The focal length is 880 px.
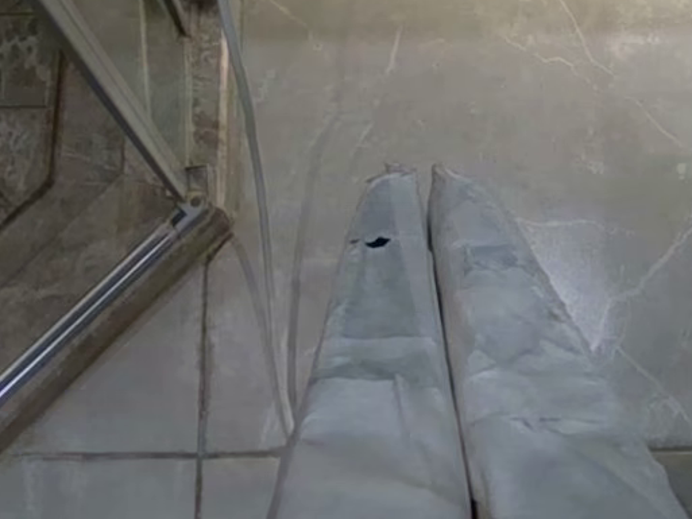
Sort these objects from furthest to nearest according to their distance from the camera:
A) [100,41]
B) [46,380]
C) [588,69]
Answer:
1. [588,69]
2. [46,380]
3. [100,41]

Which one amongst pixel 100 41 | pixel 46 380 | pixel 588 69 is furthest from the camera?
pixel 588 69

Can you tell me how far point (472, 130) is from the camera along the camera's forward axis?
67.5 cm

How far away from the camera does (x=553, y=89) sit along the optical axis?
68.2 cm

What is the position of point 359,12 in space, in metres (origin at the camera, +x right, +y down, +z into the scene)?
(0.010, -0.201, 0.701)

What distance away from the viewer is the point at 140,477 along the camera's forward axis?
24.20 inches

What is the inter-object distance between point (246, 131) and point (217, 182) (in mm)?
62

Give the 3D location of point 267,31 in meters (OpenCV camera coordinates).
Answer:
(-0.065, -0.185, 0.698)

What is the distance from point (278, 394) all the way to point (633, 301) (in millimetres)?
270

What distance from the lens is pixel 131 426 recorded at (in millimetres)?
623

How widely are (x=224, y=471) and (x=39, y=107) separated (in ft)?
1.029

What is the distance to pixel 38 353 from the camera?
0.599 metres

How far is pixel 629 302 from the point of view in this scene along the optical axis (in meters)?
0.641

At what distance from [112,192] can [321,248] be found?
0.524ft

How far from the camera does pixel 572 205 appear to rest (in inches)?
25.96

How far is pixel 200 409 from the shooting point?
626 millimetres

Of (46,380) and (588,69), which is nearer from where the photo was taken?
(46,380)

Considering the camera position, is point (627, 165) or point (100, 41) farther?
point (627, 165)

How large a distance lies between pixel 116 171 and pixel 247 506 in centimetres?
26.1

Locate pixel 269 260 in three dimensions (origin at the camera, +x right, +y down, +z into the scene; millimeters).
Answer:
(-59, 1, 653)

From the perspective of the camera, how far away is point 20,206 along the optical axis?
646 millimetres

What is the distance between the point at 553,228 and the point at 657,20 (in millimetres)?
198
